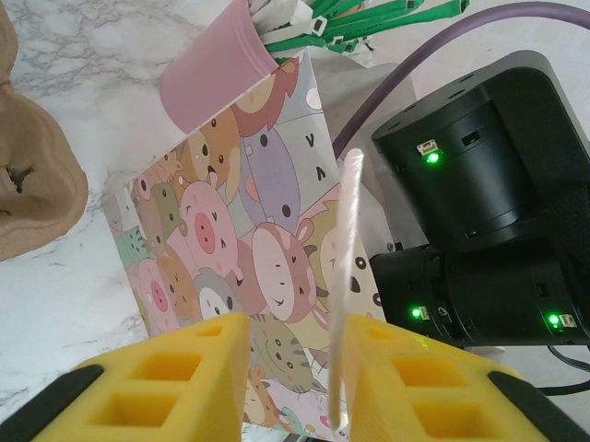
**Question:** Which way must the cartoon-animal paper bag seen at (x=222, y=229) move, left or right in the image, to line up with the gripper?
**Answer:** right

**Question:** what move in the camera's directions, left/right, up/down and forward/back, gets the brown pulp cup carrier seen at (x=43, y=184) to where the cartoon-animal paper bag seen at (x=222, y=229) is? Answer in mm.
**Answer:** right: 137 mm, down: 31 mm, back: 40 mm

